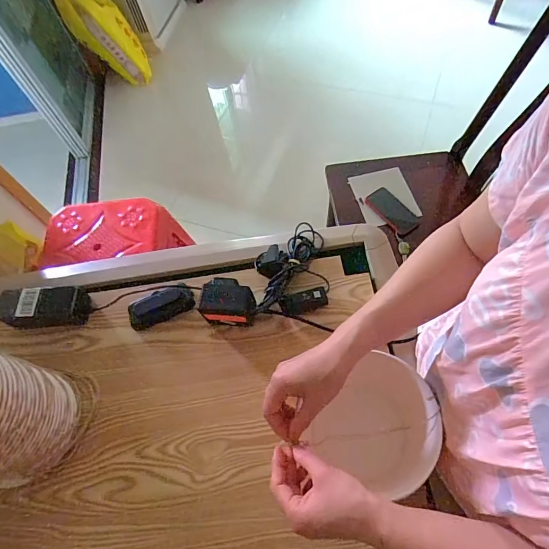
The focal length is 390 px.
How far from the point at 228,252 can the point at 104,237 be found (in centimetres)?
42.4

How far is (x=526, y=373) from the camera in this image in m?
0.28

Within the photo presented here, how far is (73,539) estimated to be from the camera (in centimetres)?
52.2

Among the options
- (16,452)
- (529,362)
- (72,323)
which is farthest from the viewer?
(72,323)

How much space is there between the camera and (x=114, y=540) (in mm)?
515

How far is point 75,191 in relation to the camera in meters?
2.35

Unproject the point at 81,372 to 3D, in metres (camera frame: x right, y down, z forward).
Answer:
(-0.310, 0.159, 0.633)

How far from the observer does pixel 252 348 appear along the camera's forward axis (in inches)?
24.32

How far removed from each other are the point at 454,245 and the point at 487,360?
154 mm

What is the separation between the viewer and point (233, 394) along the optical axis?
1.946ft

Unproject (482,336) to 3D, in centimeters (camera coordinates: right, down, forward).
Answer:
(17.4, 5.2, 31.0)

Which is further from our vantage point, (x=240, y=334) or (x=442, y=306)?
(x=240, y=334)

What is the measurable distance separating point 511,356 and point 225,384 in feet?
1.38

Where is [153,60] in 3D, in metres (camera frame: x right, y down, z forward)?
(-0.745, -1.320, 2.465)

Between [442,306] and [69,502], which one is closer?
[442,306]

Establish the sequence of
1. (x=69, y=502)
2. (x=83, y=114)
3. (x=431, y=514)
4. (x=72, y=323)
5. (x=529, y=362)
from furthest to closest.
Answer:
(x=83, y=114), (x=72, y=323), (x=69, y=502), (x=431, y=514), (x=529, y=362)

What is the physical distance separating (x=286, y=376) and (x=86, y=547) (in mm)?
384

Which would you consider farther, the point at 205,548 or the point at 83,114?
the point at 83,114

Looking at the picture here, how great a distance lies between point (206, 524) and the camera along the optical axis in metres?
0.51

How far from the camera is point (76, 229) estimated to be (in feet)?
3.33

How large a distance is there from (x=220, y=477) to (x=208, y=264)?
0.35 meters

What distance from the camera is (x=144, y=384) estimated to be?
616 mm

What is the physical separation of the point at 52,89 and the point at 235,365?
77.11 inches
